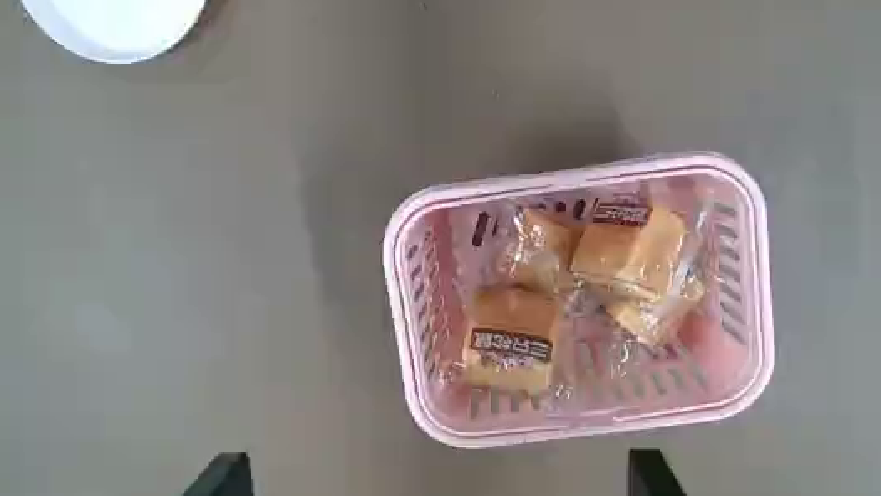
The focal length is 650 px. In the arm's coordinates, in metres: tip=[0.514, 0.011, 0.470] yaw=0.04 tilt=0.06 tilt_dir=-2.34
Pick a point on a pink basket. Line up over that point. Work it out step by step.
Pink basket: pixel (404, 310)
Going straight down, the gripper lands at: (493, 209)
Offset right in the picture ≈ -0.062 m
Offset up in the picture ≈ -0.055 m
Picture right, in the arm's axes = (cos(yaw), sin(yaw)) = (cos(0.04), sin(0.04)) = (0.999, 0.040)
Picture up, in the arm's axes = (-sin(yaw), cos(yaw)) = (-0.040, 0.999)
Move = offset right · picture right + offset up · picture up = -0.062 · (0.999, 0.040) + (-0.055) · (-0.040, 0.999) = (-0.060, -0.057) m
Target = tip + move = (0.514, 0.011) + (-0.060, -0.057) = (0.454, -0.046) m
Length of the move = √((-0.060)² + (-0.057)²) = 0.083 m
Lined up already (within 0.02 m)? 0.083 ≥ 0.02, so no
